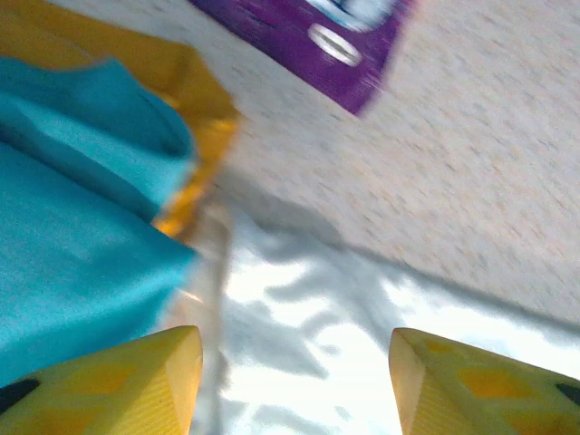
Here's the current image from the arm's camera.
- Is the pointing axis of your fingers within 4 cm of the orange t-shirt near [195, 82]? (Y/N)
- N.
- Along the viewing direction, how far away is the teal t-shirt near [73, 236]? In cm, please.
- 10.8 cm.
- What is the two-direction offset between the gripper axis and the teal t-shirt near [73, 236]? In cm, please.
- Left by 6.8 cm and up by 1.8 cm.
